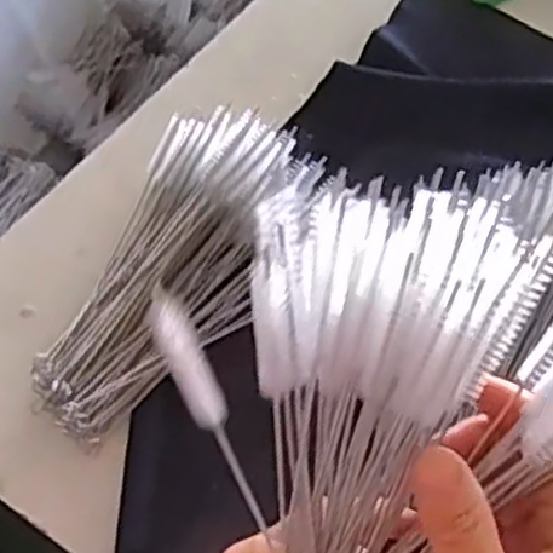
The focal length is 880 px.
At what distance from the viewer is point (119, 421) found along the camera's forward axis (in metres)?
0.502

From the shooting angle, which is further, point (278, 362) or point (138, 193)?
point (138, 193)

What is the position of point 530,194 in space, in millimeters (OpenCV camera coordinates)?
(148, -48, 507)

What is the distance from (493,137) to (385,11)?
5.47 inches

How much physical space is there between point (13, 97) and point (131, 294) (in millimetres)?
611

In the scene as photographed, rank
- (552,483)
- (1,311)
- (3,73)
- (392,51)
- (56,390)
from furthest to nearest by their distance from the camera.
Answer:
(3,73)
(392,51)
(1,311)
(56,390)
(552,483)

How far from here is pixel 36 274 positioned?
55.4 cm

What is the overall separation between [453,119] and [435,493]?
1.225 ft

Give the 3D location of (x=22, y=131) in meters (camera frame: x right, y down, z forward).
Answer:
(-0.295, -0.167, 1.089)

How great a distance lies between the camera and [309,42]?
2.123 feet

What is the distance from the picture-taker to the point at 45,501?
1.608 feet

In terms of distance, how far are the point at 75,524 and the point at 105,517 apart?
0.016 metres

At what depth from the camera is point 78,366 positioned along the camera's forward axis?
19.92 inches

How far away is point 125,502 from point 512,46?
1.375 ft

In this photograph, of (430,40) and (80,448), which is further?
(430,40)

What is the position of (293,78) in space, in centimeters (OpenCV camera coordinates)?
(1.3, -13.6, 62.7)

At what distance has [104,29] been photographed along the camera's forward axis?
1.090 m

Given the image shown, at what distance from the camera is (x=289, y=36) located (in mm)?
650

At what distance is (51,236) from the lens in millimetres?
562

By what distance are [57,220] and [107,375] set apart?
113 mm

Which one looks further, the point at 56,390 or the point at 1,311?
the point at 1,311

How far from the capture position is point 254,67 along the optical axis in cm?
63.2

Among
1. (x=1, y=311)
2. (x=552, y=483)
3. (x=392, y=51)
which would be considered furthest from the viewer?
(x=392, y=51)
